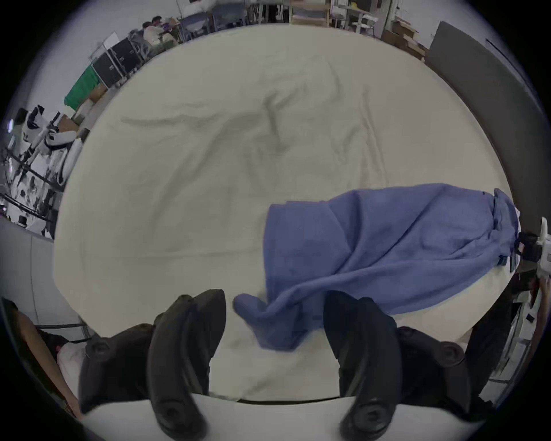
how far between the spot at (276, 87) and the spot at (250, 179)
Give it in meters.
0.211 metres.
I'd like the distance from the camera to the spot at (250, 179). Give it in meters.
0.196 metres.
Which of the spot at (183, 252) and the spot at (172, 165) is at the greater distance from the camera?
The spot at (172, 165).
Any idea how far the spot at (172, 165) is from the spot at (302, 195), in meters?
0.200 metres.
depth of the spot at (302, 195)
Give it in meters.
0.186 metres.
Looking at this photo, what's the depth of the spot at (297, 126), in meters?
0.212 metres.
